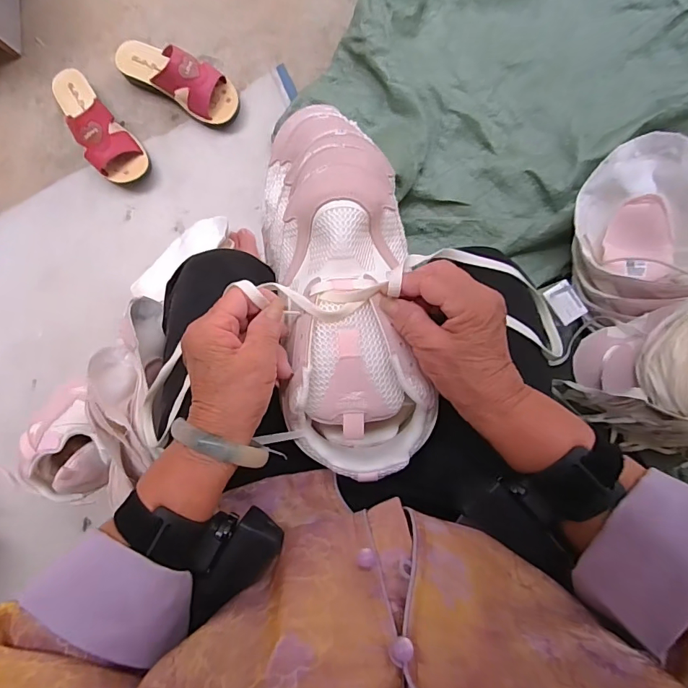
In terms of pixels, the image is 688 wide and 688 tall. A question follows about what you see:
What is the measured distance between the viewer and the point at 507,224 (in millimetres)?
754

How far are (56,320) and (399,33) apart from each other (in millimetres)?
784

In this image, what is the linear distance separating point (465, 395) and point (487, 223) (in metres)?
0.527

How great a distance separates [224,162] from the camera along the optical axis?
0.780 m

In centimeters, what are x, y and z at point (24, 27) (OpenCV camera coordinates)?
(-57.9, -56.9, 76.4)

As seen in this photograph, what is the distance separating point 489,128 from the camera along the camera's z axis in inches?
30.75

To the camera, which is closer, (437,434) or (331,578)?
(331,578)

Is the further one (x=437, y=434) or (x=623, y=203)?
(x=623, y=203)

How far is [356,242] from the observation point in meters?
0.336

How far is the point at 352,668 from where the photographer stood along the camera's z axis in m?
0.184

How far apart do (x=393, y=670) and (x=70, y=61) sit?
1012mm

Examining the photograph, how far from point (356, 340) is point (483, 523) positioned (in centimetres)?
14.9

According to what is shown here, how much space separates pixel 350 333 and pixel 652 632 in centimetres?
23.8

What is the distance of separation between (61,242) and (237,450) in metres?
0.701

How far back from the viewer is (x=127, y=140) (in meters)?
0.720

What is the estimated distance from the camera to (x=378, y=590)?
0.220 m

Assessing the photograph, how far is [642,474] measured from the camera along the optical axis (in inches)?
10.57

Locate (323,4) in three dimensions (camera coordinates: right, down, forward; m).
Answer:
(-0.041, -0.591, 0.790)

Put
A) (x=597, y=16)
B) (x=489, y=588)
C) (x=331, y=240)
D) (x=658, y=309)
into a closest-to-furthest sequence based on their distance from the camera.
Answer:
(x=489, y=588) → (x=331, y=240) → (x=658, y=309) → (x=597, y=16)

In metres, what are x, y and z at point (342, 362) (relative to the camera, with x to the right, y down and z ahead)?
(-0.003, 0.014, 0.322)

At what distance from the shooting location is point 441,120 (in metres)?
0.772

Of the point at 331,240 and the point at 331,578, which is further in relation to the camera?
the point at 331,240

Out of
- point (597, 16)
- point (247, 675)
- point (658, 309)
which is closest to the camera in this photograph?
point (247, 675)
